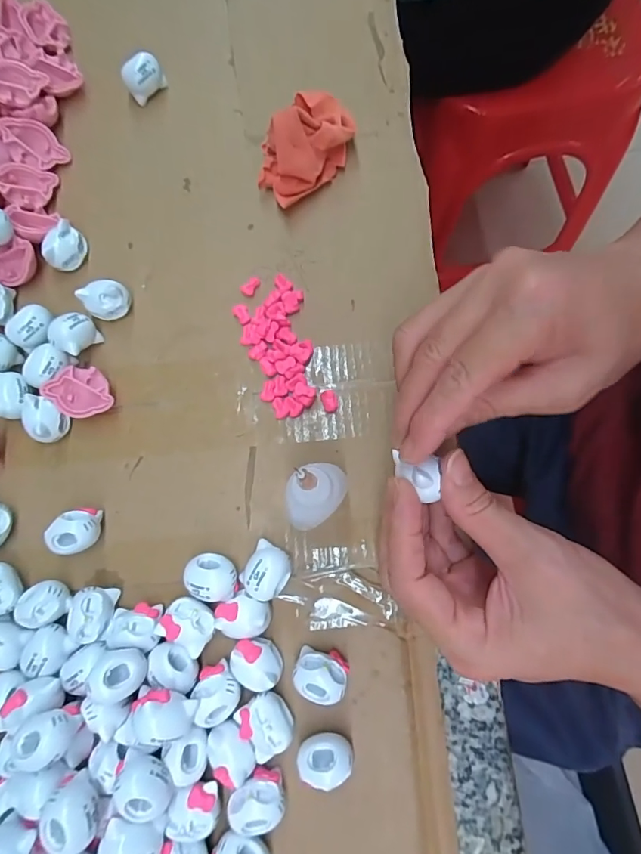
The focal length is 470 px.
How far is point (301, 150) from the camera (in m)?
0.264
